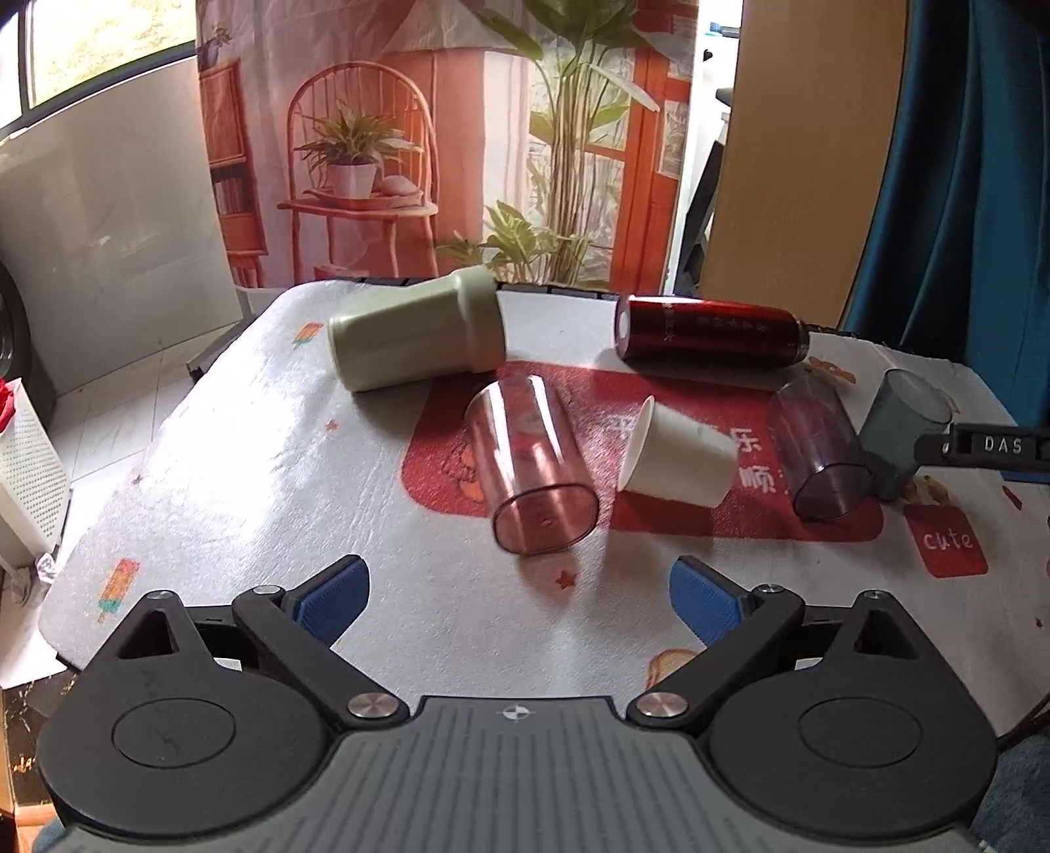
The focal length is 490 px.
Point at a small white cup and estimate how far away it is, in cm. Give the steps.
Pixel: (676, 457)
Opposite edges: (667, 498), (696, 421)
Size in the image = sqrt((696 - 667)^2 + (498 - 421)^2) = 82 px
Real size: about 5.3 cm
Depth = focal length * real size / size in the image = 490 * 5.3 / 82 = 31.7 cm
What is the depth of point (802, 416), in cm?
31.4
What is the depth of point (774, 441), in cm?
34.6
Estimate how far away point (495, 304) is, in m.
0.370
